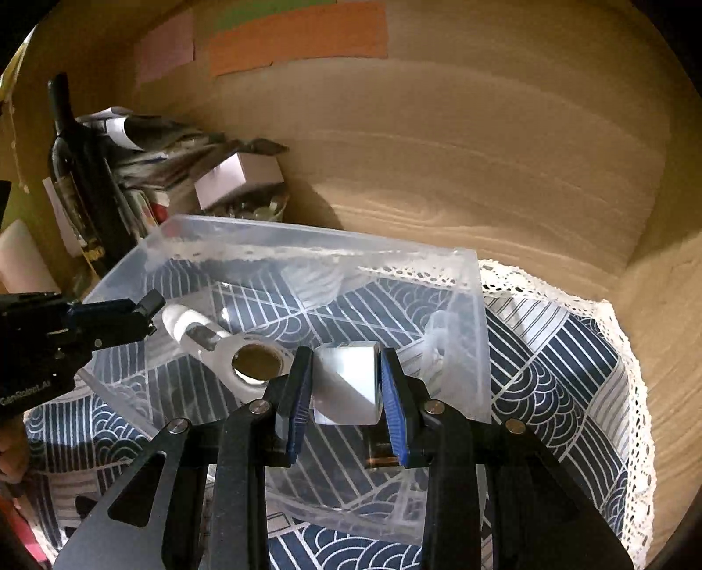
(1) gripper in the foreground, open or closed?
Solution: It's closed on a white block.
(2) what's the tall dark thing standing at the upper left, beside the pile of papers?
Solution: a dark glass bottle
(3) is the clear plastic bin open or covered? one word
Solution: Open
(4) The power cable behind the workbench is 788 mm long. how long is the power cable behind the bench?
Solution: 788 mm
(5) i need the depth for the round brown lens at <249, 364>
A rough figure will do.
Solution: 145 mm
